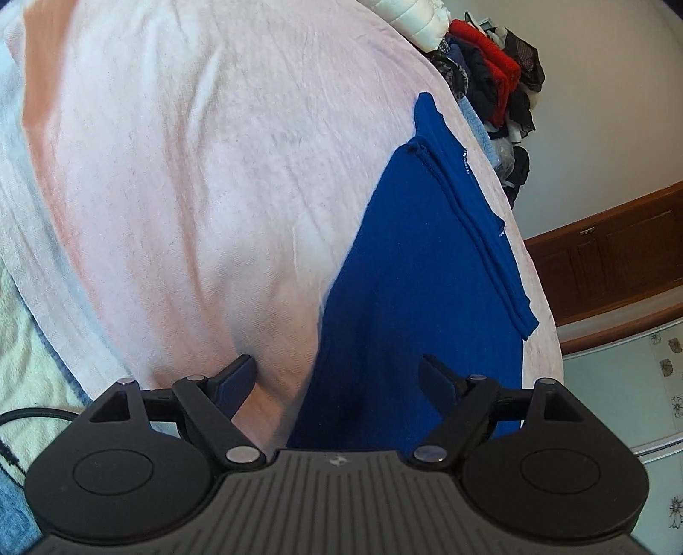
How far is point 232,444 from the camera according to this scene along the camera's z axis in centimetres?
6.3

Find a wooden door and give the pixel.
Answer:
(615, 265)

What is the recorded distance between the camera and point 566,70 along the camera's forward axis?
4.923 feet

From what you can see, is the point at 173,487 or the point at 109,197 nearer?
the point at 173,487

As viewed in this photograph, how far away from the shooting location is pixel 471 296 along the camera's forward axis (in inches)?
13.68

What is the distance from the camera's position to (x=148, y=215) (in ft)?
0.37

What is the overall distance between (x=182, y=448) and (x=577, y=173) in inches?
107.79

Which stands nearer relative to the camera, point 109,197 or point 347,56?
point 109,197

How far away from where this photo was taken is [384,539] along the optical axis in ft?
0.12

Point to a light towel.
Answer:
(26,342)

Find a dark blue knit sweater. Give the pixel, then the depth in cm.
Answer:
(418, 273), 26.3 cm

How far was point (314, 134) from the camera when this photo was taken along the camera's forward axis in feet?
0.70

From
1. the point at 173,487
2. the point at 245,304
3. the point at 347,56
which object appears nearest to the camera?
the point at 173,487

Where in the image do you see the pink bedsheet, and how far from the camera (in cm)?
(192,171), 13.4 cm

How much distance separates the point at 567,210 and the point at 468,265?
7.971 feet

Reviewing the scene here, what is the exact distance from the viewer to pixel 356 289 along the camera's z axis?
0.20m

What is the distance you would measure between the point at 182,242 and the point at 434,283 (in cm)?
22.1

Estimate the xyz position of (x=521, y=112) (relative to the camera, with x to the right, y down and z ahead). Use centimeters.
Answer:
(115.5, -108.0, 156.4)

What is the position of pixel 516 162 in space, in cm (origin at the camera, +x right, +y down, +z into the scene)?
(127.5, -86.4, 192.8)

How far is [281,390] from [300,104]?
19.5 cm

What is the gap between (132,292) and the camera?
0.340 ft
